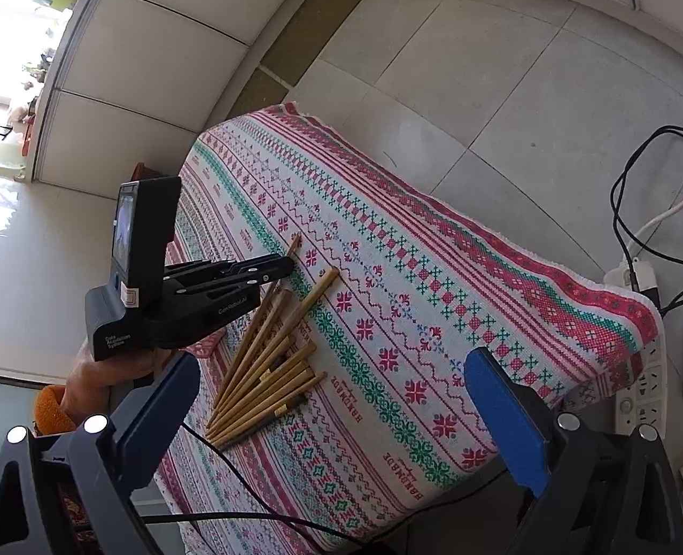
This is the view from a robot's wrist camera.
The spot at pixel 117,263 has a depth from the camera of 20 centimeters.
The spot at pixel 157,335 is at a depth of 18 centimeters.
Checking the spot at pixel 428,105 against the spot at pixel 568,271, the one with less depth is the spot at pixel 568,271.
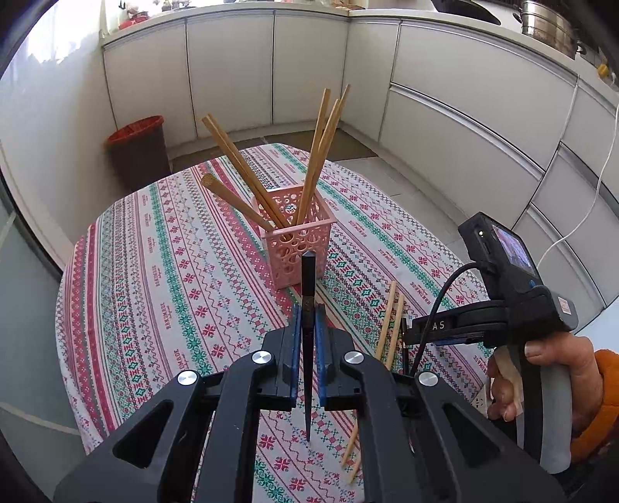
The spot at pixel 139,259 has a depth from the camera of 31 centimeters.
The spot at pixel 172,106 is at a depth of 82 centimeters.
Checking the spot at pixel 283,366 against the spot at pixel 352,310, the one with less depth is the spot at pixel 283,366.
